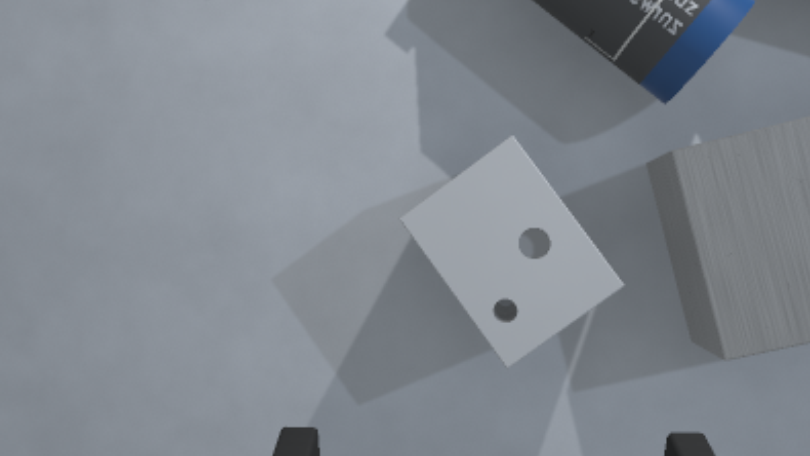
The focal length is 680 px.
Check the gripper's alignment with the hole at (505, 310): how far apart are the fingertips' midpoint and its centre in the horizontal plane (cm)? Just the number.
1.1

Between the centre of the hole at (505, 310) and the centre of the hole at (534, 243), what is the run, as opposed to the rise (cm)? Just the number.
3.0

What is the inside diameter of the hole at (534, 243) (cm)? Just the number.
1.3

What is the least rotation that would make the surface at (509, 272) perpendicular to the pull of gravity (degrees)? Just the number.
0

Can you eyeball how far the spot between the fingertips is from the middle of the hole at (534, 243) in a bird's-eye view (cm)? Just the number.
4.1

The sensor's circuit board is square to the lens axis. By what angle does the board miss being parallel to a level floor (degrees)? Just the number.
8

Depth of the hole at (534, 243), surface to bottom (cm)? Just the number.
0.6

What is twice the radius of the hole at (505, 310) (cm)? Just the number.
1.0

